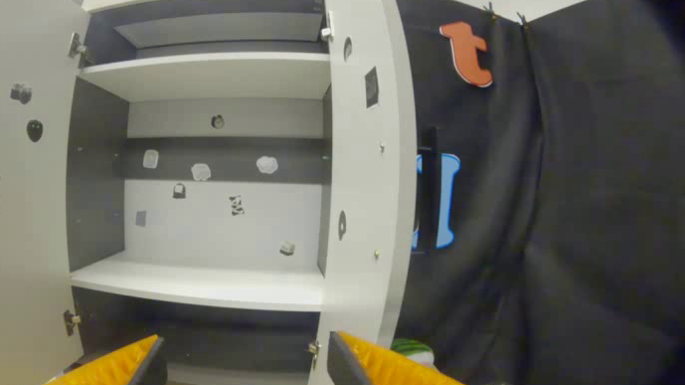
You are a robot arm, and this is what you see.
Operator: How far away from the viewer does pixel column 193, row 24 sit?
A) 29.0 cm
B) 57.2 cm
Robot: B
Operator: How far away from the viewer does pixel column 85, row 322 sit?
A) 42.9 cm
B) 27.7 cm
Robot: A
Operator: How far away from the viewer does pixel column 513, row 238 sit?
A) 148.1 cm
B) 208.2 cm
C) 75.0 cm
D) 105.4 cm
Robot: D
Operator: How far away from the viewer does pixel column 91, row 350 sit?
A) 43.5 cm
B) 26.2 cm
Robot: A
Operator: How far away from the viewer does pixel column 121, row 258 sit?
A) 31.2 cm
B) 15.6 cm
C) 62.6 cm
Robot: C
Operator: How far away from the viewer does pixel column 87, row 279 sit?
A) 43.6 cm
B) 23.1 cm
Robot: A
